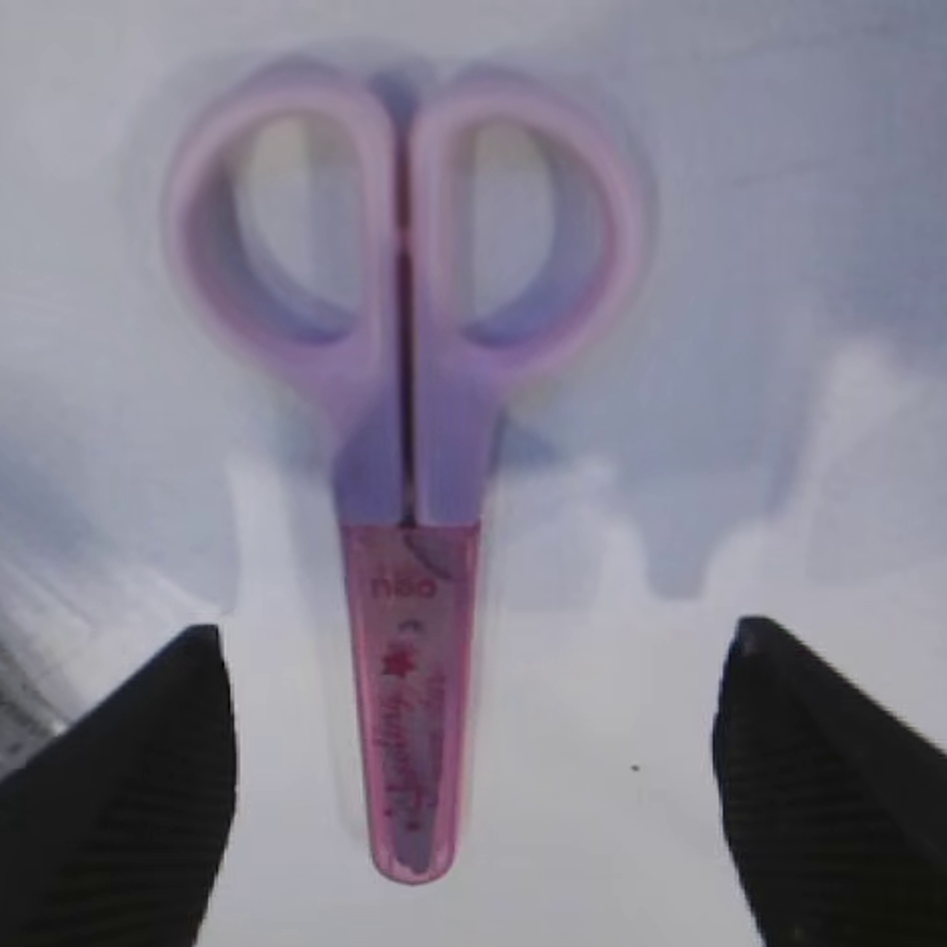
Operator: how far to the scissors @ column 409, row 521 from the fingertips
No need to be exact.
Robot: The gap from the gripper tips to the scissors @ column 409, row 521 is around 2 centimetres.
